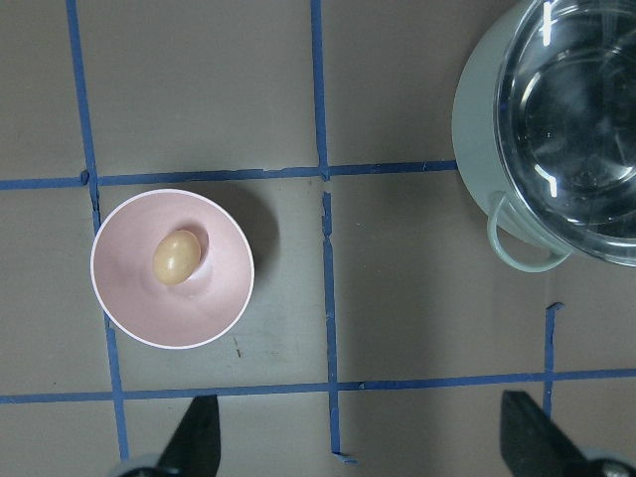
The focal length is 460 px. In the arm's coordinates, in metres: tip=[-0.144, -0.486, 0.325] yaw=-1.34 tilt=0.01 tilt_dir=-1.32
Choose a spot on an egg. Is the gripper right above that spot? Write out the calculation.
Egg: pixel (177, 252)
Going straight down, the gripper lands at: (331, 259)
Error right in the image ~ -0.149 m
Error up in the image ~ 0.017 m
Image right, in the arm's axes = (cos(yaw), sin(yaw)) = (cos(-1.34), sin(-1.34)) = (0.229, -0.973)
Image up, in the arm's axes = (-sin(yaw), cos(yaw)) = (0.973, 0.229)
Move = error right * image right + error up * image up = -0.149 * (0.229, -0.973) + 0.017 * (0.973, 0.229) = (-0.018, 0.149) m
New position = tip + move = (-0.144, -0.486) + (-0.018, 0.149) = (-0.162, -0.337) m
Length of the move = sqrt((-0.018)**2 + 0.149**2) = 0.150 m
Lined up (within 0.02 m)? 0.150 >= 0.02, so no
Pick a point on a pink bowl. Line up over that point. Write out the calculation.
Pink bowl: pixel (189, 313)
Going straight down, the gripper lands at: (331, 259)
Error right in the image ~ -0.147 m
Error up in the image ~ -0.049 m
Image right, in the arm's axes = (cos(yaw), sin(yaw)) = (cos(-1.34), sin(-1.34)) = (0.229, -0.973)
Image up, in the arm's axes = (-sin(yaw), cos(yaw)) = (0.973, 0.229)
Move = error right * image right + error up * image up = -0.147 * (0.229, -0.973) + (-0.049) * (0.973, 0.229) = (-0.081, 0.132) m
New position = tip + move = (-0.144, -0.486) + (-0.081, 0.132) = (-0.225, -0.354) m
Length of the move = sqrt((-0.081)**2 + 0.132**2) = 0.155 m
Lined up already (within 0.02 m)? 0.155 >= 0.02, so no
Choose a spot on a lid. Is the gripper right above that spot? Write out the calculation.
Lid: pixel (566, 88)
Going straight down, the gripper lands at: (331, 259)
Error right in the image ~ 0.218 m
Error up in the image ~ 0.161 m
Image right, in the arm's axes = (cos(yaw), sin(yaw)) = (cos(-1.34), sin(-1.34)) = (0.229, -0.973)
Image up, in the arm's axes = (-sin(yaw), cos(yaw)) = (0.973, 0.229)
Move = error right * image right + error up * image up = 0.218 * (0.229, -0.973) + 0.161 * (0.973, 0.229) = (0.207, -0.175) m
New position = tip + move = (-0.144, -0.486) + (0.207, -0.175) = (0.063, -0.661) m
Length of the move = sqrt(0.207**2 + (-0.175)**2) = 0.271 m
Lined up (within 0.02 m)? 0.271 >= 0.02, so no
